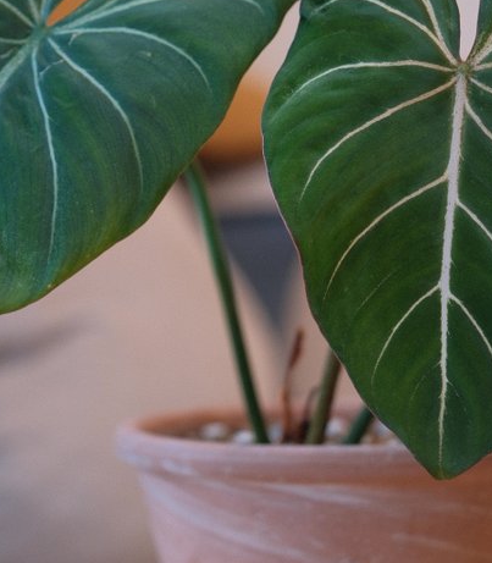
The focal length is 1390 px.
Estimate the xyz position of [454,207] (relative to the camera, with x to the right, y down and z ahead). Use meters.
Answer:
(0.07, -0.02, 0.46)

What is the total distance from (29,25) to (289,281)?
0.83 metres

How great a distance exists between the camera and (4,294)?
453 millimetres

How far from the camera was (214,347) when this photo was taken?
1209mm

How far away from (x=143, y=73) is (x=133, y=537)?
701mm

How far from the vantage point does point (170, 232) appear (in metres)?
1.27

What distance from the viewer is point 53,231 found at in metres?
0.46

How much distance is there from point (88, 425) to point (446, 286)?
718 millimetres

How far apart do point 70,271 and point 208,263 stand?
82 centimetres

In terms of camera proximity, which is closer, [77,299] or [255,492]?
[255,492]

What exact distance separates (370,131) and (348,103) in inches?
0.5

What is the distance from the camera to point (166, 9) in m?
0.51

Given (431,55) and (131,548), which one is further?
(131,548)

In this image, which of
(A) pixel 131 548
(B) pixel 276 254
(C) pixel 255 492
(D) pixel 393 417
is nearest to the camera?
(D) pixel 393 417

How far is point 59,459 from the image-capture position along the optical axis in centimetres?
112

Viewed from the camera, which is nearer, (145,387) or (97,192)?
(97,192)

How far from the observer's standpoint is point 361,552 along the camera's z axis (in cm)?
56

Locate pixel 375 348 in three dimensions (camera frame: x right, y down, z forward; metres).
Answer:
(0.04, 0.02, 0.44)

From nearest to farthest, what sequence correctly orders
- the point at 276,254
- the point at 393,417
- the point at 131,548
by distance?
1. the point at 393,417
2. the point at 131,548
3. the point at 276,254

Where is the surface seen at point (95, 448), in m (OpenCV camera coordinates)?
(-0.12, 0.14, 1.12)

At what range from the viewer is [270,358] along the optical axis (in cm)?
123

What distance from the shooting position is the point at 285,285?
1350mm

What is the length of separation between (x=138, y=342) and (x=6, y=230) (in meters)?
0.71
